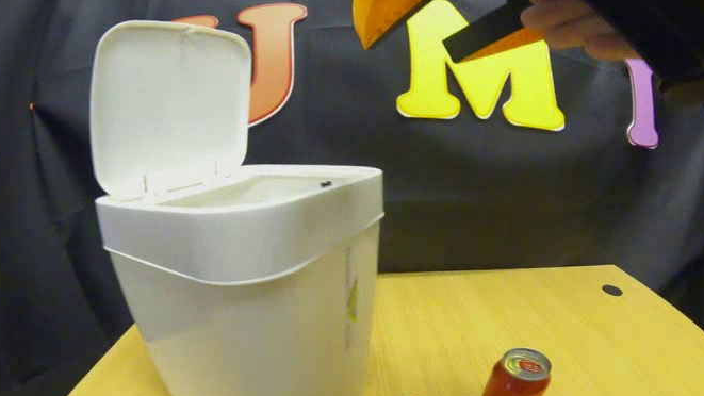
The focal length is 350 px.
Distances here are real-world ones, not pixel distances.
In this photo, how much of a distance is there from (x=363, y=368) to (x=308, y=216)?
25.2 cm

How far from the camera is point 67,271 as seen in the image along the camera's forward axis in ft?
1.741

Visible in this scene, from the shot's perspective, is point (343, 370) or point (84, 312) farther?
point (84, 312)

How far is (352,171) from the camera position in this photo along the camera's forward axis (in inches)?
13.17

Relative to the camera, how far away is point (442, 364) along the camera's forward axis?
0.407 metres

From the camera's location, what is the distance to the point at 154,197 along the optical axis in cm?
27.9

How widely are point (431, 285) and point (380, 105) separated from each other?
0.404 metres

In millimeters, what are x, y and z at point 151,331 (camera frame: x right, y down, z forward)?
(-170, 120, 231)

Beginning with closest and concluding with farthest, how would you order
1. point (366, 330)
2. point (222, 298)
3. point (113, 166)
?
1. point (222, 298)
2. point (113, 166)
3. point (366, 330)

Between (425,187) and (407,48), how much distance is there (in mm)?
294

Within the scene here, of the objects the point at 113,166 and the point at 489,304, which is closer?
the point at 113,166

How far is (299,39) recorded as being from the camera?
55.1 cm

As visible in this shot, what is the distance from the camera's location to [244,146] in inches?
15.81

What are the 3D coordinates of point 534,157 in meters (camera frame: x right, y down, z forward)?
(0.358, -0.111, 0.610)

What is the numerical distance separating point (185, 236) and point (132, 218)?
6.0 cm

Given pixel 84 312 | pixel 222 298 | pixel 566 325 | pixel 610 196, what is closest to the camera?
pixel 222 298

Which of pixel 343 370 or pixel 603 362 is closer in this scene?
pixel 343 370

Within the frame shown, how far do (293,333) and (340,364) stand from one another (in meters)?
0.098

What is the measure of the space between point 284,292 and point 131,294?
0.149m

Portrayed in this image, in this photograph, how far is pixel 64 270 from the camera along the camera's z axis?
20.67 inches

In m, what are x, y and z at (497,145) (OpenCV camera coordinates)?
(0.272, -0.124, 0.599)

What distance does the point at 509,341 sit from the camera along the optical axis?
451 mm

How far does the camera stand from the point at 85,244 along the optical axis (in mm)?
564
